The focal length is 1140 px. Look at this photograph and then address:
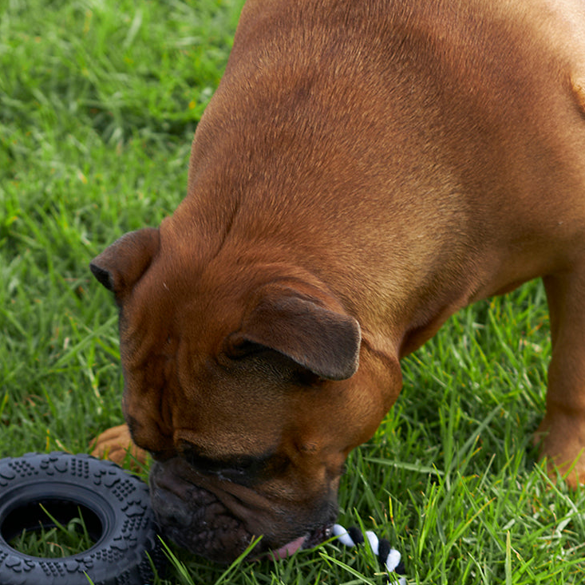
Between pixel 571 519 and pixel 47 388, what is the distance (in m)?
1.86

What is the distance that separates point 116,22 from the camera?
568 centimetres

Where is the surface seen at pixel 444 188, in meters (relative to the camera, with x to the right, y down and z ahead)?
(0.40, -0.27, 2.98)

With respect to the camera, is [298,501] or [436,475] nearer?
[298,501]

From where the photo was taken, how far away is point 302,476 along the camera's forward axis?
307 centimetres

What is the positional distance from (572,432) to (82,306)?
192 centimetres

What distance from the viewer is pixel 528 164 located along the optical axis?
3.03 meters

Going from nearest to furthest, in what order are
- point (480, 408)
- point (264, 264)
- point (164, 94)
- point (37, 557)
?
point (264, 264), point (37, 557), point (480, 408), point (164, 94)

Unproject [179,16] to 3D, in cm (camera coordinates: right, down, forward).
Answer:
(-58, -142, 579)

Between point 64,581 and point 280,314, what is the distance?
1.17 metres

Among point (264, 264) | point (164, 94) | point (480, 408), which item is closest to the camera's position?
point (264, 264)

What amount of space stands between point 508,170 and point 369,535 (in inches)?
46.7

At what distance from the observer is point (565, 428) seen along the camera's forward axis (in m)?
3.79

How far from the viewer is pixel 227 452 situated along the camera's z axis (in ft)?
9.59

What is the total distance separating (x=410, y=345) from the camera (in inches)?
130

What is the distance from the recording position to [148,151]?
5.24 meters

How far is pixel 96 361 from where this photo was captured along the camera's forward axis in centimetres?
423

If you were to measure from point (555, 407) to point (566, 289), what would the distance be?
1.51 ft

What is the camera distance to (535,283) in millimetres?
4363

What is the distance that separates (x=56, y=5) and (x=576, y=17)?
11.5 feet

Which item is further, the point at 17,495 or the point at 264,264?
the point at 17,495

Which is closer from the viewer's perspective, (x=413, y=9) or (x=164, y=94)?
(x=413, y=9)

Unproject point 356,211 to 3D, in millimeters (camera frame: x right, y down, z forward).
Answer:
(161, -204, 2871)
